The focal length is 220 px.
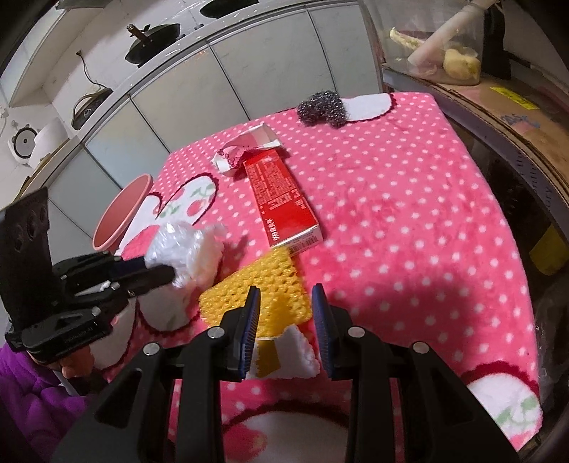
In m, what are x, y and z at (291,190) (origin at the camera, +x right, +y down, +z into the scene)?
(0.006, -0.039, 0.191)

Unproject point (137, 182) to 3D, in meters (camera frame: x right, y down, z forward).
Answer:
(-0.388, -0.135, 0.471)

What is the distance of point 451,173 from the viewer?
16.3cm

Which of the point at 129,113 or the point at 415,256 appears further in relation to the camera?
the point at 129,113

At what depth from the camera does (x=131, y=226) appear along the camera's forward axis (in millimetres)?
318

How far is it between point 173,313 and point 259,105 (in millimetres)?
860

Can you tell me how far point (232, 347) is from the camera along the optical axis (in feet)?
0.242

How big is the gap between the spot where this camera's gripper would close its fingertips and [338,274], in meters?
0.047

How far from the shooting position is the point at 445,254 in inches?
5.11

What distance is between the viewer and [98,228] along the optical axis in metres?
0.415

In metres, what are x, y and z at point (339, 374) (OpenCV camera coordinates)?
(0.019, 0.050, 0.065)

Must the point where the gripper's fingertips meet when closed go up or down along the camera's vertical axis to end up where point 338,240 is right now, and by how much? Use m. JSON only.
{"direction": "up", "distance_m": 0.031}

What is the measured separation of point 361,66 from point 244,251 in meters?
0.949

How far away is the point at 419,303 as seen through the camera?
0.120m

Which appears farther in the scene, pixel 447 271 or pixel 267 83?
pixel 267 83

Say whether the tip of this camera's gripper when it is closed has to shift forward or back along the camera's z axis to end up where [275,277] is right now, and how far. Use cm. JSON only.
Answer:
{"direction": "forward", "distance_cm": 2.4}

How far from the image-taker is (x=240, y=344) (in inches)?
2.94

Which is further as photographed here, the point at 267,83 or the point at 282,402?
the point at 267,83

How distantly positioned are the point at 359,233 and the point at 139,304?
0.251 meters

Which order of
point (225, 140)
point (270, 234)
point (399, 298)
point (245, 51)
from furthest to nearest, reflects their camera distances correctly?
point (245, 51) > point (225, 140) > point (270, 234) > point (399, 298)

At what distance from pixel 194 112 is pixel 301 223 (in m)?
0.862

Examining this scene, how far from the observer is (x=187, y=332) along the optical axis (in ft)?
0.555

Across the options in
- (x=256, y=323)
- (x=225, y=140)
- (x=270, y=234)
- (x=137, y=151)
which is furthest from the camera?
(x=137, y=151)

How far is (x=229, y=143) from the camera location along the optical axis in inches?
10.24

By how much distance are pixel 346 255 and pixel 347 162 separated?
0.371 ft

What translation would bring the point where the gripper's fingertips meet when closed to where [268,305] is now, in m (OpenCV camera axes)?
(-0.012, 0.011, 0.014)

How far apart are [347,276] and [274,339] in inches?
2.71
